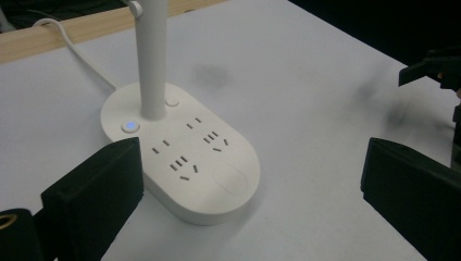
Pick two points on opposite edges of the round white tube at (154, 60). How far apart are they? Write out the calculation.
Actual size ≈ 2.1 cm
Opposite edges: (138, 60), (165, 60)
Size in the image = 165 - 138 = 27 px
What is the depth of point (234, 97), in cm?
33.0
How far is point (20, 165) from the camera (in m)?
0.21
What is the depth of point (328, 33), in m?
0.53
